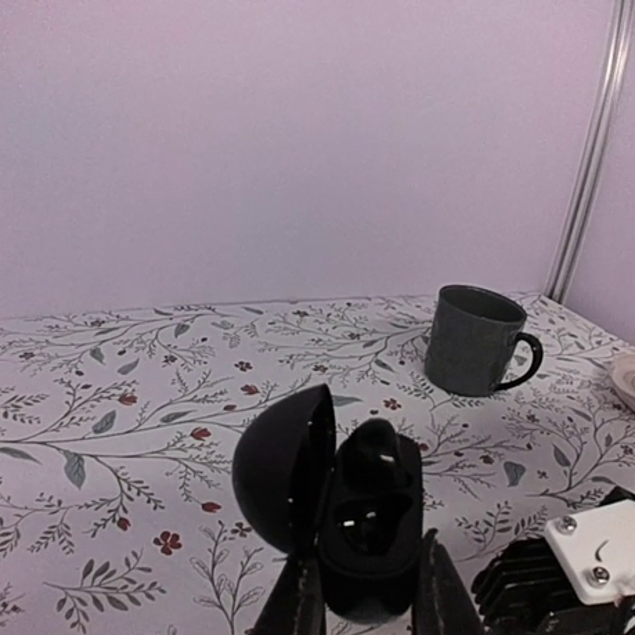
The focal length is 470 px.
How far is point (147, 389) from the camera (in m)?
0.366
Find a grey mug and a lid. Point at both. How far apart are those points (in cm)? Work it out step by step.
Grey mug: pixel (476, 335), depth ≈ 42.2 cm
Lid: pixel (282, 459), depth ≈ 8.6 cm
Offset in the image plane ≈ 11.7 cm
Depth offset = 42.2 - 8.6 = 33.6 cm
Distance = √(offset in the image plane² + depth offset²) = √(11.7² + 33.6²) = 35.6 cm
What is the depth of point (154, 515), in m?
0.253
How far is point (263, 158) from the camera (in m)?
0.494
